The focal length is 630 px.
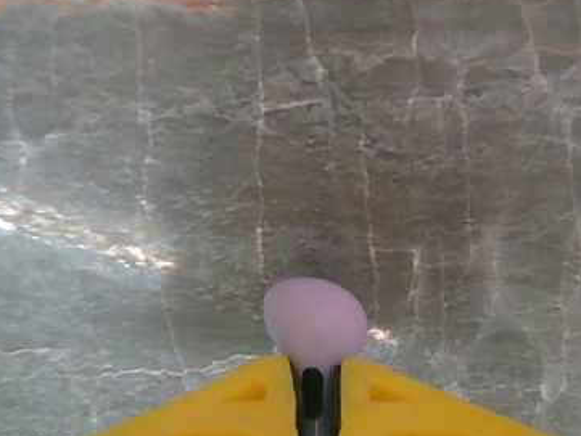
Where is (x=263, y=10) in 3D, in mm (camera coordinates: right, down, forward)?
(-4, -32, 95)

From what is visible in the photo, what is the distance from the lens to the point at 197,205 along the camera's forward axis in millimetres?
106

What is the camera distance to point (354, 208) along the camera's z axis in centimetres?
10.5

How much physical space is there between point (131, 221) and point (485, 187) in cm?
5.9

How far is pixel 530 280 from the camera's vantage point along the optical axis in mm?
108

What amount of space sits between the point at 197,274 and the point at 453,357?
48 mm

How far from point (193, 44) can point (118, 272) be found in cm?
4.1

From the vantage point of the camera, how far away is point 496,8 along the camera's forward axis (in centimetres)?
9.3

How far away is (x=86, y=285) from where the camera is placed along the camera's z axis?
11.2 centimetres

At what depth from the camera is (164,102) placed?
10.0cm

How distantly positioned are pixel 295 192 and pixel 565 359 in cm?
5.8

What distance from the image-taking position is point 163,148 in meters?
0.10

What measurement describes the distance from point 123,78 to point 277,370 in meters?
0.05

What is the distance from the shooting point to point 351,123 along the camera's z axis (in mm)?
100

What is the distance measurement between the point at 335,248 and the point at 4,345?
62 millimetres

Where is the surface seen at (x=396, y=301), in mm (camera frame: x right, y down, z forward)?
(19, 14, 110)

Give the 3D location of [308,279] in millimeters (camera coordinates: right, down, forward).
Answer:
(3, 10, 110)

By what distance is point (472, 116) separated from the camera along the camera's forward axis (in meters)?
0.10
